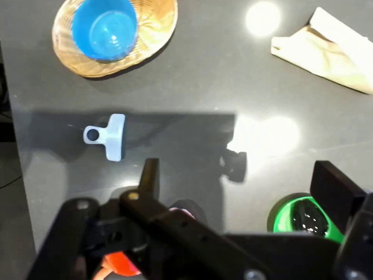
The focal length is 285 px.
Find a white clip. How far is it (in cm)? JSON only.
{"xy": [112, 136], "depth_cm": 52.8}
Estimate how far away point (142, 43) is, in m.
0.520
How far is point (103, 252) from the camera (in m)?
0.113
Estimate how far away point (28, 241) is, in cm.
152.8
